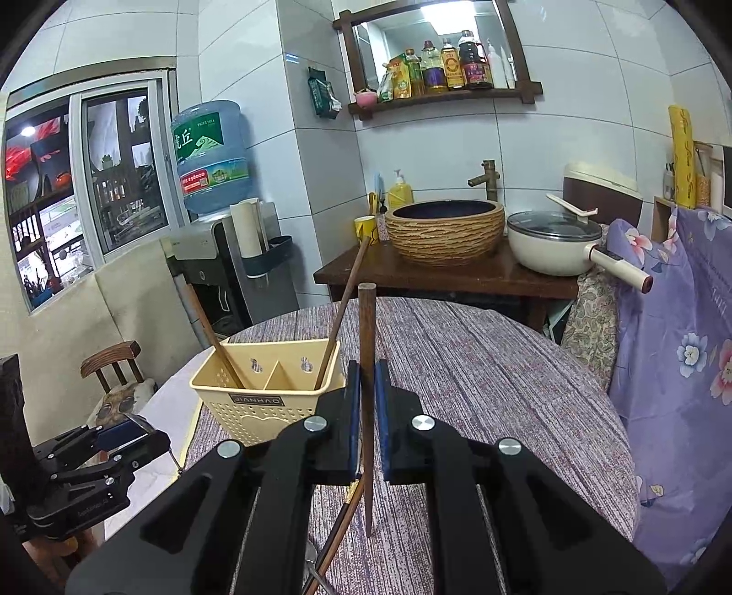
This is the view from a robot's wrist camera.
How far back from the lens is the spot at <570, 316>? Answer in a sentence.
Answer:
Relative to the camera, the spot at <570, 316> sits at a depth of 0.577 meters.
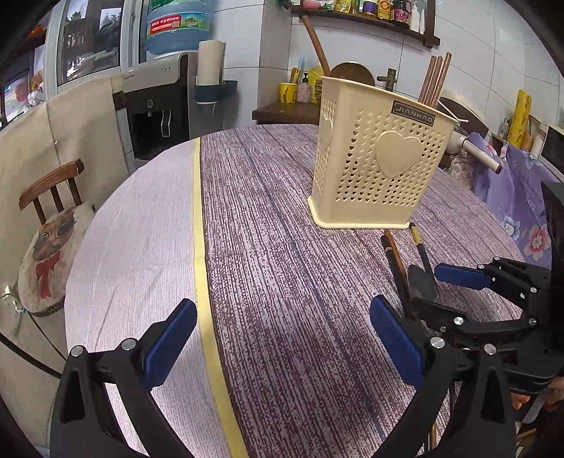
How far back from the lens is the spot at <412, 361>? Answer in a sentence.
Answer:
Relative to the camera, the spot at <412, 361> sits at a depth of 0.060 meters.
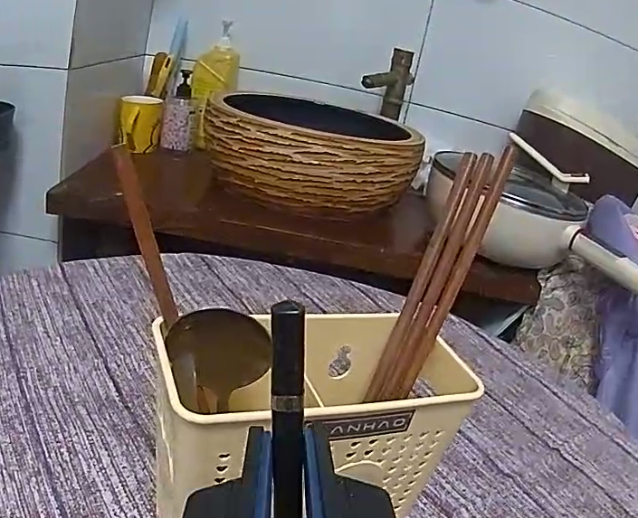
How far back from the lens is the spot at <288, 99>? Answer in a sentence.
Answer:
Relative to the camera, the spot at <288, 99> sits at a depth of 1.084 meters.
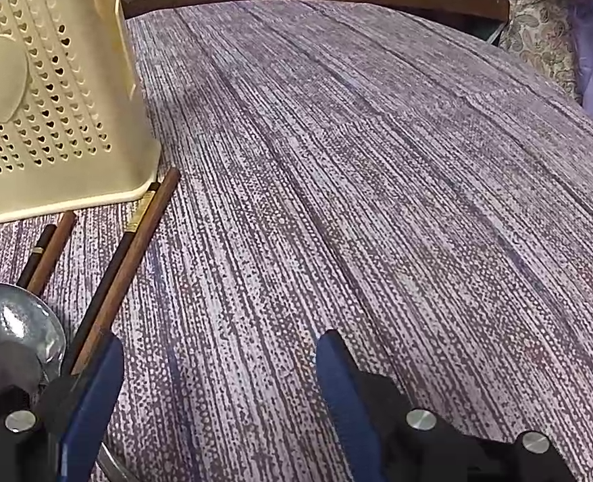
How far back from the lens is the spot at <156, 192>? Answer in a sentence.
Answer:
Relative to the camera, the spot at <156, 192> sits at a depth of 0.221 meters.
